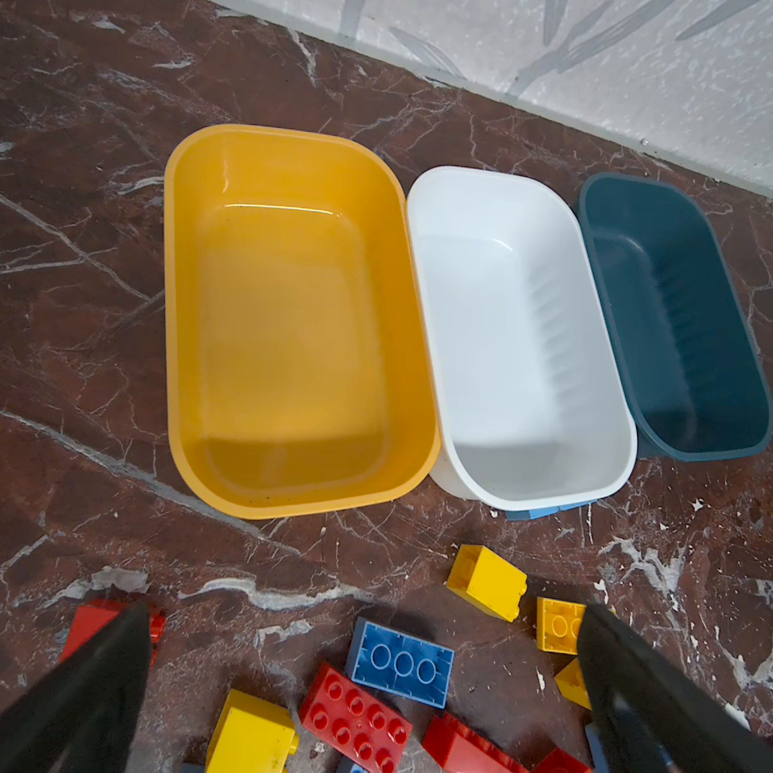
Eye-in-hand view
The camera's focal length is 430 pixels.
If the yellow brick at <483, 581> slid a bit rightward in the camera's view, would the room between it and the gripper become smaller or larger?
=> Larger.
Suppose the robot wants the white tub at <539, 428> to leave its view as fast as possible. Should it rotate the camera left or right?
=> Left.
Swiping the yellow brick at <483, 581> toward the gripper: left or right, from the camera's view?
=> Left.
Should someone behind the camera, looking the same way, grab the small yellow cube at <560, 616> with their right or left hand if they want to reach across their body?
=> Left.
